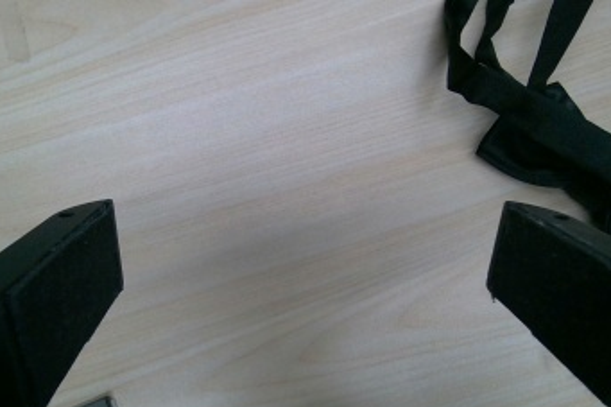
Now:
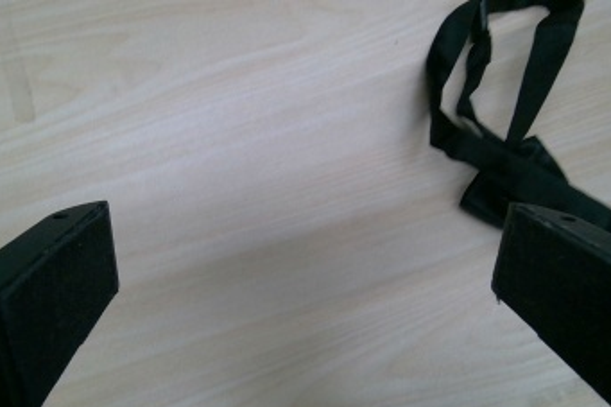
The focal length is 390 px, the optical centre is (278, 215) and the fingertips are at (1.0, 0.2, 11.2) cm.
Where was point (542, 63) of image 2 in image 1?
[566, 8]
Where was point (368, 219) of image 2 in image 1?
[381, 167]
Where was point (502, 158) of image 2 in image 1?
[523, 102]
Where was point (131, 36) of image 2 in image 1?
out of view
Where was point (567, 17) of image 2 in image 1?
out of view
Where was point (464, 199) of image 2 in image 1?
[481, 148]
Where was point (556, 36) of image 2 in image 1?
out of view
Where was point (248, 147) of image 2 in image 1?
[256, 91]
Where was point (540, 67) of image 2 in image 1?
[564, 12]
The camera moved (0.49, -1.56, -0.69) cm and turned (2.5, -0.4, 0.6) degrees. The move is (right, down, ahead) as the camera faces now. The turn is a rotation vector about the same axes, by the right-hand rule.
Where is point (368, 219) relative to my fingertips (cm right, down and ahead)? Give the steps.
Same point in image 1: (381, 167)
Lens distortion: small
With the camera's turn undone = (381, 167) rotated by (-2.5, 0.4, -0.6) degrees = (383, 183)
Shift in y = 183 - 219 = -36 px
Pixels from centre = 183 - 215 = -32 px
Depth = (focal length * move down - pixels from centre * move ahead) / shift = (390 * (-1.56) - (-32) * (-0.69)) / (-36) = (-608.4 - 22.08) / (-36) = -630.48 / (-36) = 17.5 cm
Right of the camera = (x - centre x) * depth / focal length = (368 - 278) * 17.5 / 390 = 4.0 cm
Down from the camera = (y - centre y) * depth / focal length = (219 - 215) * 17.5 / 390 = 0.2 cm
From the fingertips = (right, down, depth) - fingertips = (4.0, 0.2, 17.5) - (1.0, 0.2, 11.2) = (3.0, 0.0, 6.3) cm
Would closing now pinch that exact spot? no
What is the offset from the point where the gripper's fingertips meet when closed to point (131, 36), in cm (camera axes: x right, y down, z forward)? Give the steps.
Same point in image 1: out of view, so can't triangulate
Depth by eye ≈ 19.2 cm
Right of the camera = (x - centre x) * depth / focal length = (131 - 278) * 19.2 / 390 = -7.2 cm
Down from the camera = (y - centre y) * depth / focal length = (36 - 215) * 19.2 / 390 = -8.8 cm
From the fingertips = (right, down, depth) - fingertips = (-7.2, -8.8, 19.2) - (1.0, 0.2, 11.2) = (-8.2, -9.0, 8.0) cm
Would closing now pinch that exact spot? no
